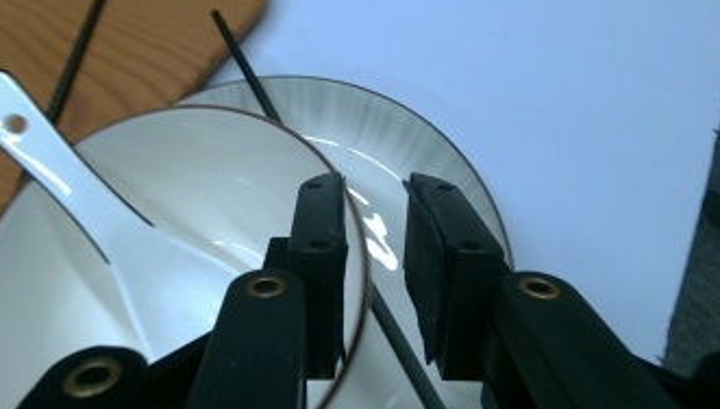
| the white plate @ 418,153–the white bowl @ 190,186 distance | 9 cm |
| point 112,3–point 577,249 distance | 28 cm |
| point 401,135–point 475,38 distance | 9 cm |
